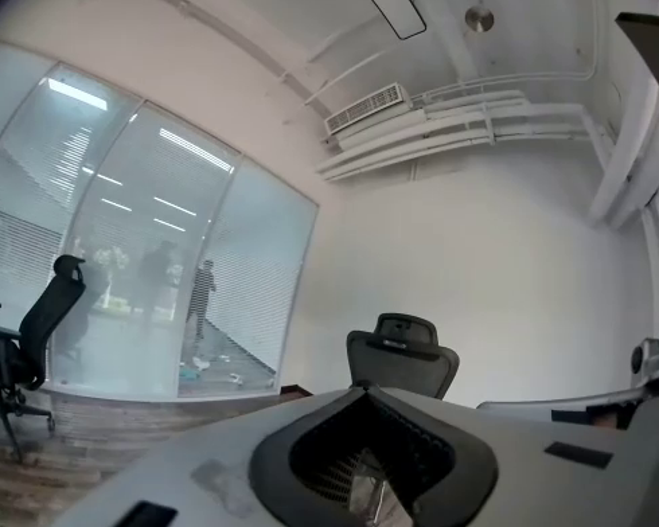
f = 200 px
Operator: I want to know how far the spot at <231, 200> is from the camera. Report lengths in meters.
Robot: About 1.91 metres.
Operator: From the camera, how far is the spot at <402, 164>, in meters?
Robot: About 2.31 metres.
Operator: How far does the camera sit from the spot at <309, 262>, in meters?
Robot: About 2.50 metres.
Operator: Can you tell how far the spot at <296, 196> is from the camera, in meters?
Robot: About 2.41 metres.
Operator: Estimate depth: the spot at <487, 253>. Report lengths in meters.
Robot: About 1.35 metres.
